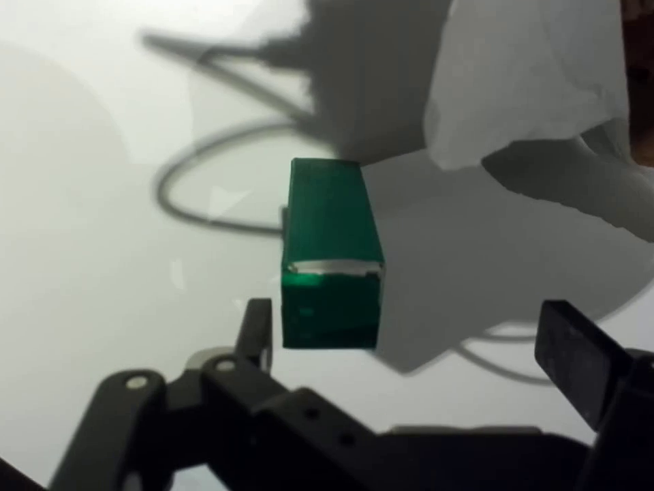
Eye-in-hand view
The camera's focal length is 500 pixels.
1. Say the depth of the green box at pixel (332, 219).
Somewhere near 0.189 m.
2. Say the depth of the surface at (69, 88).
Somewhere near 0.239 m.
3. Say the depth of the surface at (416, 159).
Somewhere near 0.262 m.
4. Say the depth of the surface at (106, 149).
Somewhere near 0.254 m.
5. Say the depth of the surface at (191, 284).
Somewhere near 0.296 m.
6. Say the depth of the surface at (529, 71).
Somewhere near 0.130 m.
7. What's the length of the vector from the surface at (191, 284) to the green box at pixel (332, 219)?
That's roughly 0.139 m.
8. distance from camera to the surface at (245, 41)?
Roughly 0.231 m.
